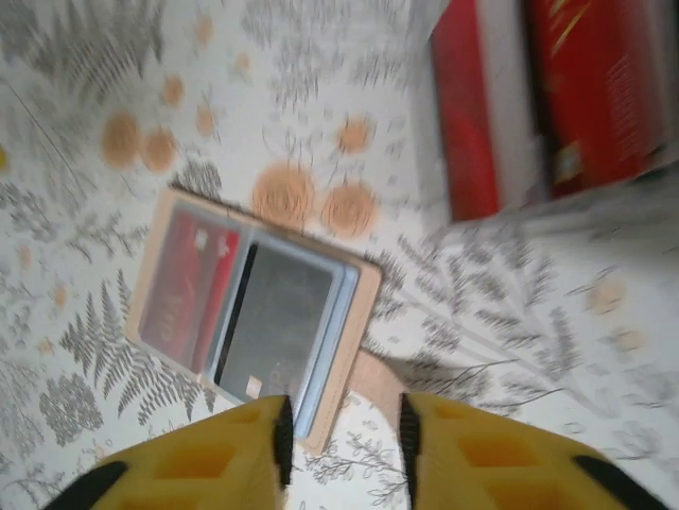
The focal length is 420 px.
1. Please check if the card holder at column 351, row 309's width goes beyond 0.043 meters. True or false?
True.
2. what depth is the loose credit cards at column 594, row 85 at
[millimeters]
Approximately 119 millimeters.
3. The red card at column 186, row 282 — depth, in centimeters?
Approximately 24.9 centimeters.
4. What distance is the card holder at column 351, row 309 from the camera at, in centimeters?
Approximately 20.9 centimeters.
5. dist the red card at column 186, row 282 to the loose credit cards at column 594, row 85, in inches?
Approximately 8.7 inches.
